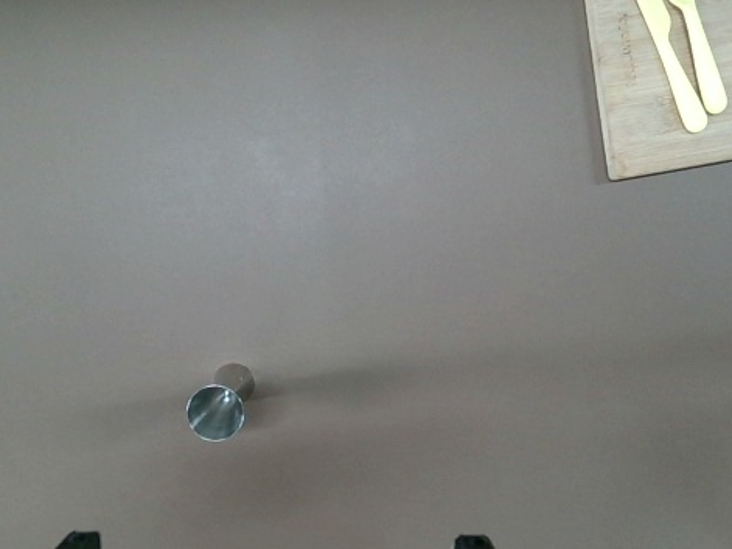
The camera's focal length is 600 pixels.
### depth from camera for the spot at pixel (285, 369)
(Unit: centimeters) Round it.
60

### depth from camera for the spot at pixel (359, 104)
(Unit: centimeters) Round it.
60

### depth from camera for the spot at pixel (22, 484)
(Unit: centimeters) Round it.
58

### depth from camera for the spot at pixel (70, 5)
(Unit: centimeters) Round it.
57

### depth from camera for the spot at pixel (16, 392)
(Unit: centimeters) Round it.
57

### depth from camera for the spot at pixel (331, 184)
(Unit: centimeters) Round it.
60

